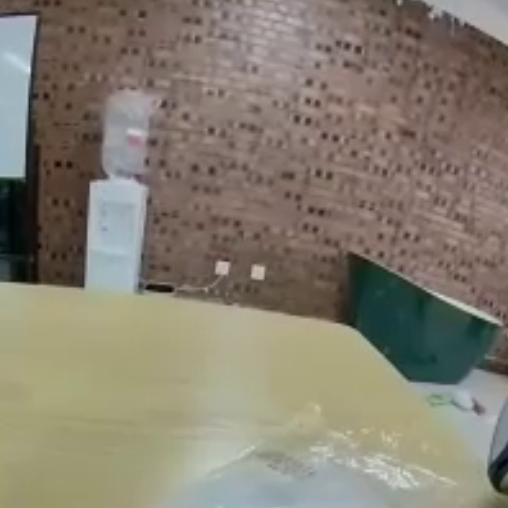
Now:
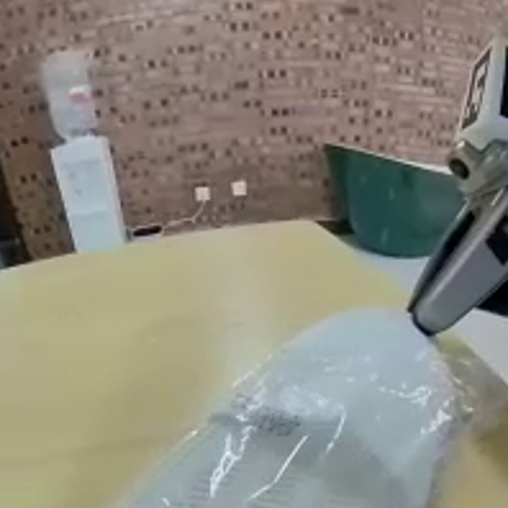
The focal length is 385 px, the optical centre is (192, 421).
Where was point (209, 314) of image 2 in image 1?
[242, 414]
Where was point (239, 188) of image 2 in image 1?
[258, 272]
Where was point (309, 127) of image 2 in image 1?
[339, 232]
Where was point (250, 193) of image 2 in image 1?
[267, 280]
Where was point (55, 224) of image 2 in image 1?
[72, 254]
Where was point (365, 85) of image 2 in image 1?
[401, 207]
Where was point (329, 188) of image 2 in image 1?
[343, 295]
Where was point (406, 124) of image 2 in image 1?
[430, 252]
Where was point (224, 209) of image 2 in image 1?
[239, 288]
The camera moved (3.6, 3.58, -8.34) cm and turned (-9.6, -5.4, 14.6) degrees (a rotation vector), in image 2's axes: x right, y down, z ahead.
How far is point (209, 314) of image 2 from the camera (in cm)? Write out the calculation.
Same point in image 1: (242, 414)
Lens distortion: small
Corrected for the turn = (242, 414) rotated by (9.6, 5.4, -14.6) degrees = (269, 331)
Parallax in x = 269 − 209 = 60 px
Pixels from centre = 269 − 192 = 77 px
Depth = (focal length × move right − pixels from centre × move ahead) ÷ parallax = (385 × 3.6 − 77 × (-8.34)) ÷ 60 = (1386 − (-642.18)) ÷ 60 = 2028.18 ÷ 60 = 33.8 cm
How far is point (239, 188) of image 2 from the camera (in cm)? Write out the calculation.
Same point in image 1: (258, 272)
Lens distortion: too large to triangulate
Depth ≈ 238.4 cm
